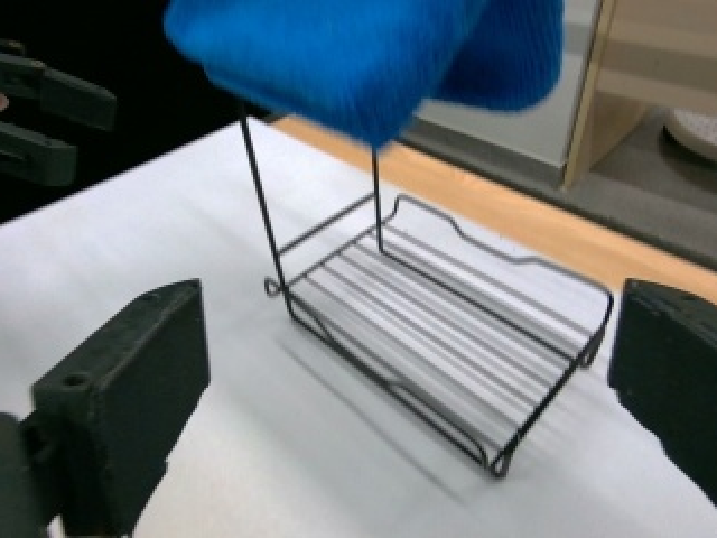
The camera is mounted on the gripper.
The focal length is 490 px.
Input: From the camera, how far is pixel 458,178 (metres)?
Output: ~0.557 metres
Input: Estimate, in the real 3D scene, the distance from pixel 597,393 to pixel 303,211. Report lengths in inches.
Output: ~12.3 inches
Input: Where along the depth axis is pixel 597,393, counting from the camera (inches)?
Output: ~12.6 inches
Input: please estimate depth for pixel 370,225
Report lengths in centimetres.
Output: ~47.3 centimetres
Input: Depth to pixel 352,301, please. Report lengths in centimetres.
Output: ~39.9 centimetres
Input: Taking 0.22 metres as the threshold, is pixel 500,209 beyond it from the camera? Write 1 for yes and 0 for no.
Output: 1
